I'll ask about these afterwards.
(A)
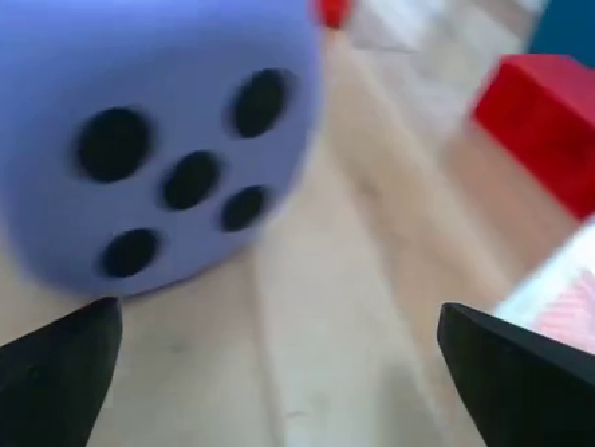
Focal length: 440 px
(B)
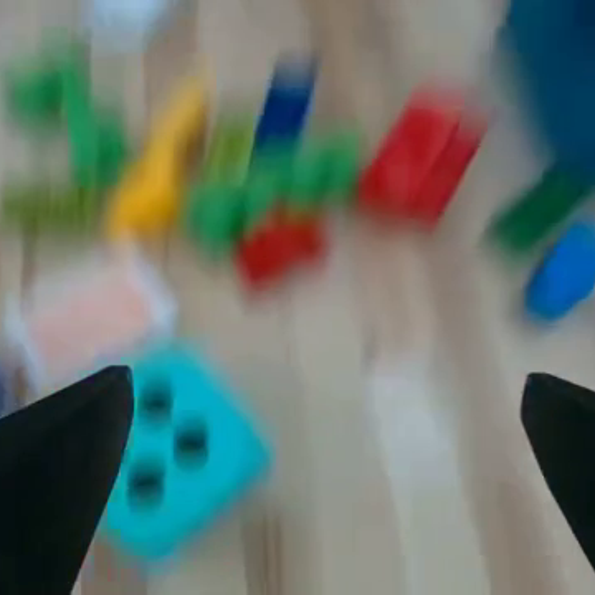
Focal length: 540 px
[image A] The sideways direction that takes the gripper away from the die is right.
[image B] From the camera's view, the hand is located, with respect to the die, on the left.
